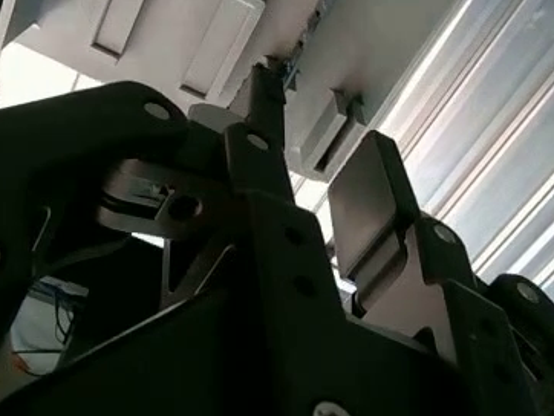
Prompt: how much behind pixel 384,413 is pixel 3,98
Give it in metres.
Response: 0.213

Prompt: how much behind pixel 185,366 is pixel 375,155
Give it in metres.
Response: 0.075

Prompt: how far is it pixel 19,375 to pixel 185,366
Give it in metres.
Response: 0.020

